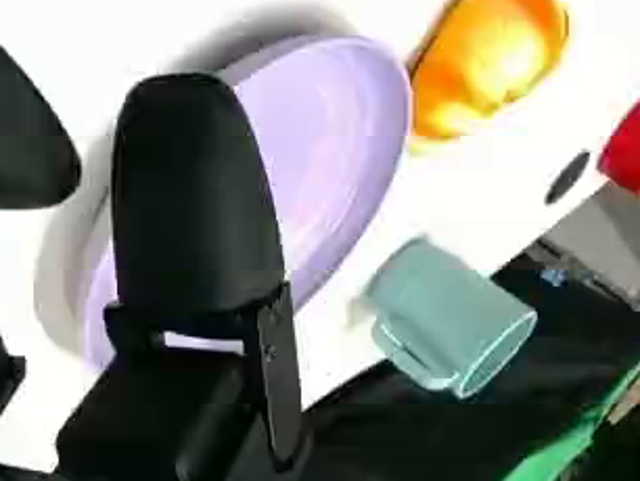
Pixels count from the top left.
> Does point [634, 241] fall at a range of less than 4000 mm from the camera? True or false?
true
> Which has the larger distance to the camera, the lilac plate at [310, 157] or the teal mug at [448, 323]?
the teal mug
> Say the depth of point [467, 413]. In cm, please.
110 cm
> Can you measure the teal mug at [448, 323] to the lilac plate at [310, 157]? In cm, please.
20 cm
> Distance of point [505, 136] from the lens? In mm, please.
594 mm
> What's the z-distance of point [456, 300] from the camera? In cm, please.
57 cm
